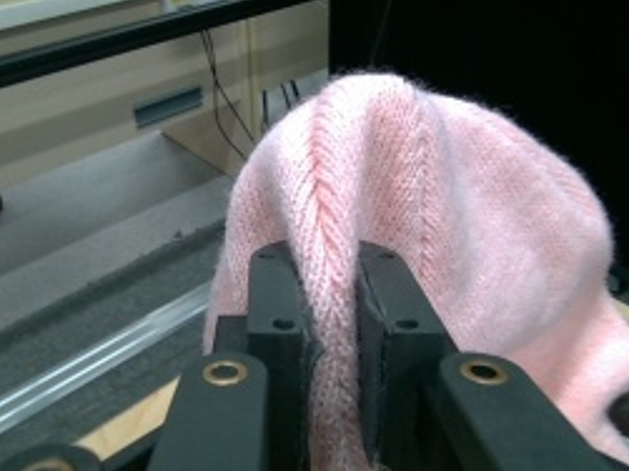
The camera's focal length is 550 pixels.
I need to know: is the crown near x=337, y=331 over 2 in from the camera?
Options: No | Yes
Yes
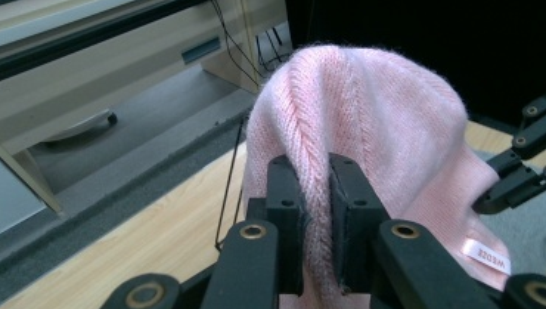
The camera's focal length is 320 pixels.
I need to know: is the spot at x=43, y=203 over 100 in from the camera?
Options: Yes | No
No
